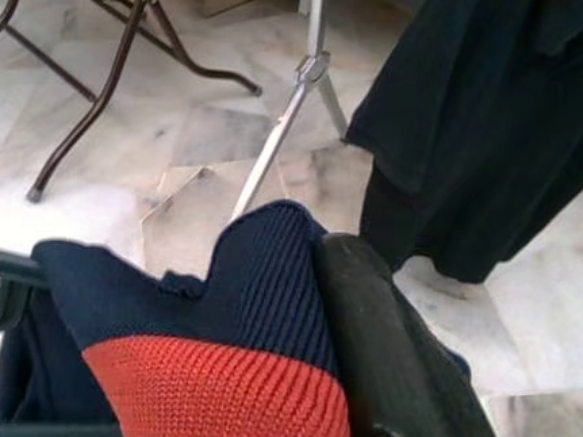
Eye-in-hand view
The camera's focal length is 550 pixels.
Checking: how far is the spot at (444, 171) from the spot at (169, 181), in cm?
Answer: 59.3
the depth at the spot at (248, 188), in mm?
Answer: 998
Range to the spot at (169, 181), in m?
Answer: 1.122
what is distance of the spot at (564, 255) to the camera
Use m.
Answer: 1.178
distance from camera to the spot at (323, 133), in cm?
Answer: 130.8
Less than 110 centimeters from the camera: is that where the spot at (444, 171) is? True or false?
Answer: True.
